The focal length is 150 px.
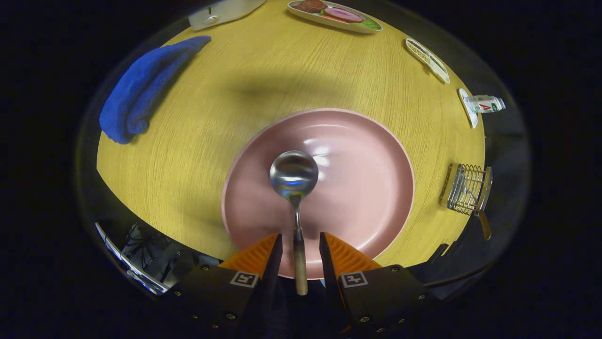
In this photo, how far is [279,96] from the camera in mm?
152

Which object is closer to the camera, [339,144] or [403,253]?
[339,144]

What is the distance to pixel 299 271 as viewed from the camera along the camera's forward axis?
13.2 cm

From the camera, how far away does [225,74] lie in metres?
0.137

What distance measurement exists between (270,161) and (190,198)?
4.66 inches

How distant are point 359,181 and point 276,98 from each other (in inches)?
5.64

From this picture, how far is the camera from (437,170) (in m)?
0.206

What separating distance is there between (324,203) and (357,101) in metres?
0.149

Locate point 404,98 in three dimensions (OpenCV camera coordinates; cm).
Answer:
(15.7, -13.9, 17.6)

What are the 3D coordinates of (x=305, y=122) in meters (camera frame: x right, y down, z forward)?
(0.000, -0.058, 0.138)

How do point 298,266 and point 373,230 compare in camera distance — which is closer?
point 298,266

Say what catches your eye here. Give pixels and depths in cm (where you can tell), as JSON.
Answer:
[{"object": "metal spoon", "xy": [294, 175], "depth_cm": 13.8}, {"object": "pink plate", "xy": [371, 188], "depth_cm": 17.3}, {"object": "crumpled blue cloth", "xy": [141, 89]}, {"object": "wooden table", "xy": [225, 94], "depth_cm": 14.2}, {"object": "bottle", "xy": [487, 104]}, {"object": "wire cutlery holder", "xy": [465, 188]}]

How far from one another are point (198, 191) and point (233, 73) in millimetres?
174

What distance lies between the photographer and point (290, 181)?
5.47 inches

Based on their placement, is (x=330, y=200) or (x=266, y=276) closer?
(x=266, y=276)

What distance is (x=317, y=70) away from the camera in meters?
0.153

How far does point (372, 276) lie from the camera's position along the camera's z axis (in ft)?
0.203

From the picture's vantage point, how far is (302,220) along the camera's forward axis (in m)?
0.165
